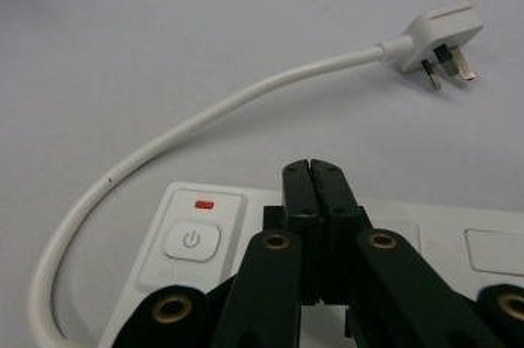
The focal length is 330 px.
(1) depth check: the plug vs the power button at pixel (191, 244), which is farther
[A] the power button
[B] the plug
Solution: [B] the plug
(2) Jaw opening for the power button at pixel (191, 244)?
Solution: 1.2 cm
